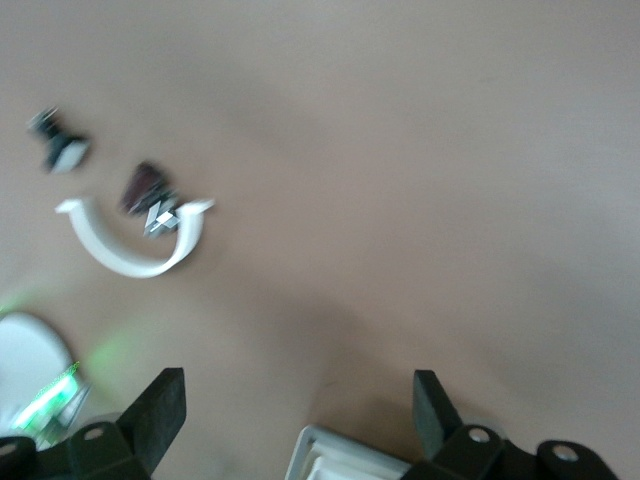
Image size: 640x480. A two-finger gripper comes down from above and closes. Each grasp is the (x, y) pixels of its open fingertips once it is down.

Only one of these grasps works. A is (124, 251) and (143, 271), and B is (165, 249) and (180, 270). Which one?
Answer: B

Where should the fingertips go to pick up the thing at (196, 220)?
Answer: [[148, 253], [154, 277]]

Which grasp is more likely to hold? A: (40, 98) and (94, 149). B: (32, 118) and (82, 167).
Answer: B

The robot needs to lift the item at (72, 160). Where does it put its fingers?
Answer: [[34, 110], [86, 162]]

